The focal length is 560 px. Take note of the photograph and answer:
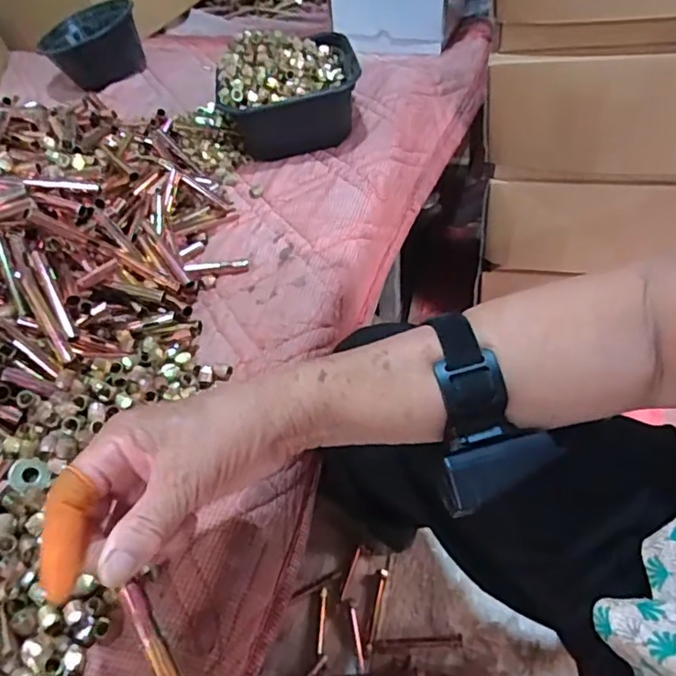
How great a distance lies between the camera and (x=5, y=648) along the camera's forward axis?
32.0 centimetres

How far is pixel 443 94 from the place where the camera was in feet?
2.50

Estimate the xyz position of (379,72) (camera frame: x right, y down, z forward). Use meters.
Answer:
(0.056, -0.364, 0.772)

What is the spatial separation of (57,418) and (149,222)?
0.720 ft

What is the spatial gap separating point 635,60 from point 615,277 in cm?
44.8

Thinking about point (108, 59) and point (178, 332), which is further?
point (108, 59)

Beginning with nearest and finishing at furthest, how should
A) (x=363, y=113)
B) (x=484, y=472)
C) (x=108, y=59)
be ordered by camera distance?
(x=484, y=472), (x=363, y=113), (x=108, y=59)

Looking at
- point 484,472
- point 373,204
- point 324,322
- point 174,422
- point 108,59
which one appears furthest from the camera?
point 108,59

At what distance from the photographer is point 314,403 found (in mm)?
311

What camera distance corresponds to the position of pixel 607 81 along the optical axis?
66.7 cm

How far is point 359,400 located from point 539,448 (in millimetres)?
110

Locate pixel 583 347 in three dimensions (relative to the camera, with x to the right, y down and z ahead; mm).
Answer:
(141, 5, 325)

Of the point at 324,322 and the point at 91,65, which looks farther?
the point at 91,65

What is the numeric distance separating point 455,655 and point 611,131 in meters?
0.69

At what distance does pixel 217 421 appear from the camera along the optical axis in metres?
0.29

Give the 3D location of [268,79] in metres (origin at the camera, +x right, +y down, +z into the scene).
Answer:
(-0.079, -0.292, 0.632)

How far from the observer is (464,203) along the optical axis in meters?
1.16

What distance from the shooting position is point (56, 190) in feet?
1.66

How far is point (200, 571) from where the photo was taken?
364mm

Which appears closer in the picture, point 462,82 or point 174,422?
point 174,422

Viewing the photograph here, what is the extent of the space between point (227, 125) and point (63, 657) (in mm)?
580

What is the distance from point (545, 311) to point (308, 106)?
1.331 ft

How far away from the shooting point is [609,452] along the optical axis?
16.31 inches
